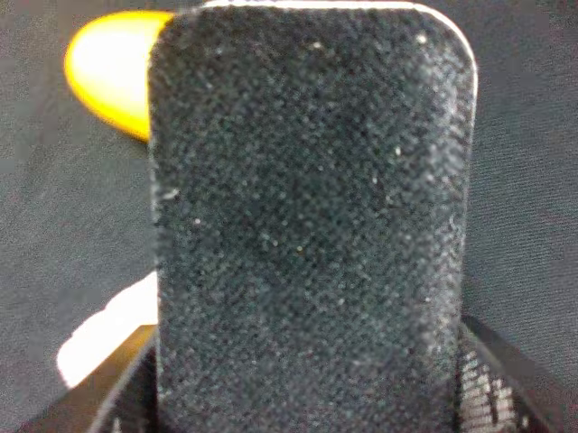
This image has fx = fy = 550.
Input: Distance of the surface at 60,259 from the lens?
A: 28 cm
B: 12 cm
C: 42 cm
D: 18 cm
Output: A
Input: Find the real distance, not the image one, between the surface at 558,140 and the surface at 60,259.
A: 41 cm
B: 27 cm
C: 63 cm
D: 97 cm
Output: B
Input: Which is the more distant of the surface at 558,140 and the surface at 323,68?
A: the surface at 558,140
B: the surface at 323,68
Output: A
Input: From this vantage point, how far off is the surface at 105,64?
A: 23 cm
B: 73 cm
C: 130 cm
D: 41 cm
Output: A
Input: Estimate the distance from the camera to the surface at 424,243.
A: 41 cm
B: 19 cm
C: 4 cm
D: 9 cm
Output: D
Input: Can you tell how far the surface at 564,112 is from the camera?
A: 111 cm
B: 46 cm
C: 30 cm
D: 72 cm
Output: C
